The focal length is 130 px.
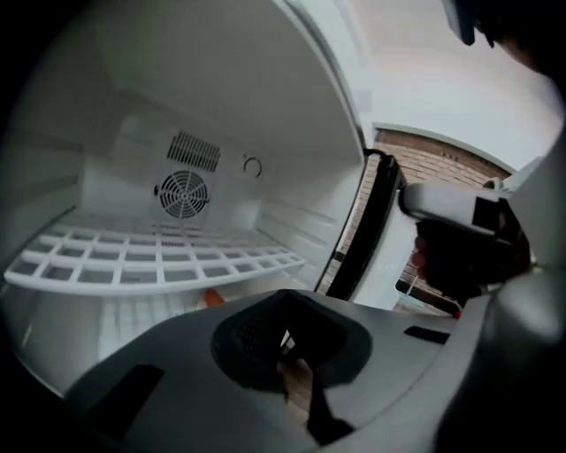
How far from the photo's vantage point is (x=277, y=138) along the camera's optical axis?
20.5cm

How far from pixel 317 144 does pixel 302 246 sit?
0.594 ft

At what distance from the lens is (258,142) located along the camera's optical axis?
0.780 feet

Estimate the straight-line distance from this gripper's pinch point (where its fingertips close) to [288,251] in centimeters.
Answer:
14.2

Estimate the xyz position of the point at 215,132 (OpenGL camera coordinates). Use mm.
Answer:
(-123, 168, -197)

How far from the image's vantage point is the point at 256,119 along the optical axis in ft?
0.52

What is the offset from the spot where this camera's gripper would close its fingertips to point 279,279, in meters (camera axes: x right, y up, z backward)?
(-0.015, -0.056, -0.149)

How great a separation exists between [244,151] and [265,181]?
87mm

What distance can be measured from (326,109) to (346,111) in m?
0.02

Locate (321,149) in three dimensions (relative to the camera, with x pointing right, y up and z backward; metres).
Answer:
(0.063, 0.126, -0.199)

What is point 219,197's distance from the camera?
0.25 meters

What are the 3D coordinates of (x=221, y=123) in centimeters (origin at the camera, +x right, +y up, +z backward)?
(-10.2, 16.8, -17.7)

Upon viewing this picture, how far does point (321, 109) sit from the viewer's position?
0.11 metres

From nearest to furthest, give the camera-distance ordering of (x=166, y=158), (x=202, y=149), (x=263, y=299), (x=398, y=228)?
(x=263, y=299)
(x=166, y=158)
(x=202, y=149)
(x=398, y=228)

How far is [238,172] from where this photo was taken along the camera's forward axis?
26.3 cm

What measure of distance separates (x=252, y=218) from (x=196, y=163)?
176 millimetres

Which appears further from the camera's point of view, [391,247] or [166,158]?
[391,247]

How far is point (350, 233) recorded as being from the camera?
214 millimetres

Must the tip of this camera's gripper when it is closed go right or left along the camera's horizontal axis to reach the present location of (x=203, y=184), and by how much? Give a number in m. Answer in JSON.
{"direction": "left", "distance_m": 0.156}

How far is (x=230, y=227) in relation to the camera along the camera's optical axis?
0.29 m

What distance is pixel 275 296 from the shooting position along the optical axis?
9.2 cm

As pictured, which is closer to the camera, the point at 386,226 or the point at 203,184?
the point at 386,226

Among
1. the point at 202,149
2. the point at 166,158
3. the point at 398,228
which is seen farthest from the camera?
the point at 398,228

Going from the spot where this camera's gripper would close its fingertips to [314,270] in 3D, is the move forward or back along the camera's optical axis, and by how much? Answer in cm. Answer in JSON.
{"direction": "forward", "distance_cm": 12.1}

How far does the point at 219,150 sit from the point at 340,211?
24.5cm

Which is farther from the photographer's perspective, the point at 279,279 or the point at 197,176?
the point at 279,279

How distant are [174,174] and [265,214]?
0.20 meters
